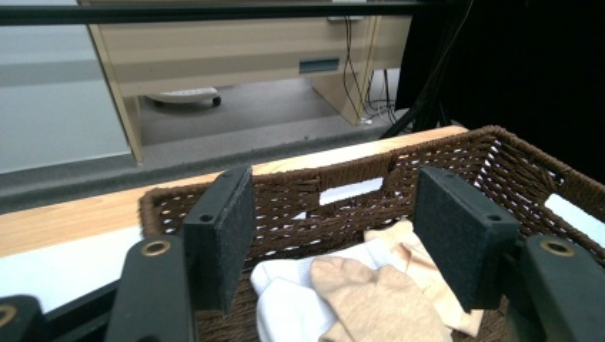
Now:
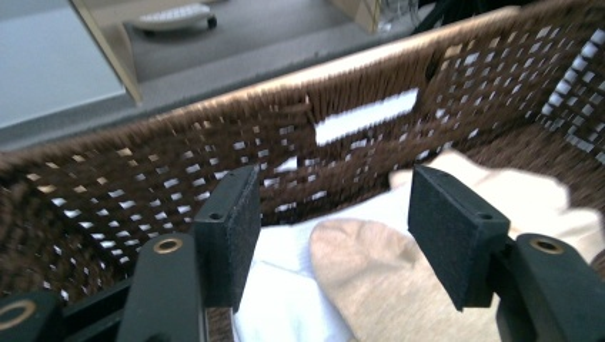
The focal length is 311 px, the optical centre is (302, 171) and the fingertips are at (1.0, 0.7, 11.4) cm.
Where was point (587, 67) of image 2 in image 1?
[487, 174]
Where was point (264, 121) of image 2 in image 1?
[292, 187]
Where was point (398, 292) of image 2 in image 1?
[366, 295]
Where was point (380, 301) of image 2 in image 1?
[355, 299]
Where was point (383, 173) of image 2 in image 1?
[359, 230]
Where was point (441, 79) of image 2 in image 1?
[397, 172]
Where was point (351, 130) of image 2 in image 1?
[341, 198]
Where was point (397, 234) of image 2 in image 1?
[367, 268]
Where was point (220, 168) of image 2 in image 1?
[260, 213]
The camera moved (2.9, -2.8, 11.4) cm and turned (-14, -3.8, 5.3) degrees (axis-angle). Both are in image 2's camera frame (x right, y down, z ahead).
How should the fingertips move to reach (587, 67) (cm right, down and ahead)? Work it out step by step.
Match in image 1: (487, 174)
Lens distortion: small
With the camera's turn undone = (487, 174) rotated by (14, 3.8, -5.3) degrees = (519, 75)
Shift in x = 519 - 587 = -68 px
Pixels from centre = 519 - 302 = 217 px
Depth = (focal length * move right - pixels from centre * move ahead) / shift = (311 * 2.9 - 217 * 11.4) / (-68) = (901.9 - 2473.8) / (-68) = -1571.9 / (-68) = 23.1 cm
Right of the camera ~ 21.3 cm
Down from the camera ~ -7.8 cm
Offset = (right, down, depth) - fingertips = (21.3, -7.8, 23.1) - (1.0, 0.7, 11.4) = (20.3, -8.5, 11.7) cm
Is that point where the fingertips would close? no
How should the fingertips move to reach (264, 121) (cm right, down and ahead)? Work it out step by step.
Match in image 1: (292, 187)
Lens distortion: small
With the camera's turn undone = (292, 187) rotated by (14, 3.8, -5.3) degrees = (311, 110)
Shift in x = 311 - 264 = 47 px
Pixels from centre = 311 - 302 = 9 px
Depth = (focal length * move right - pixels from centre * move ahead) / shift = (311 * 2.9 - 9 * 11.4) / 47 = (901.9 - 102.6) / 47 = 799.3 / 47 = 17.0 cm
Right of the camera = (x - centre x) * depth / focal length = (264 - 302) * 17.0 / 311 = -2.1 cm
Down from the camera = (y - centre y) * depth / focal length = (121 - 171) * 17.0 / 311 = -2.7 cm
Offset = (right, down, depth) - fingertips = (-2.1, -2.7, 17.0) - (1.0, 0.7, 11.4) = (-3.1, -3.4, 5.6) cm
Is that point where the fingertips would close? no
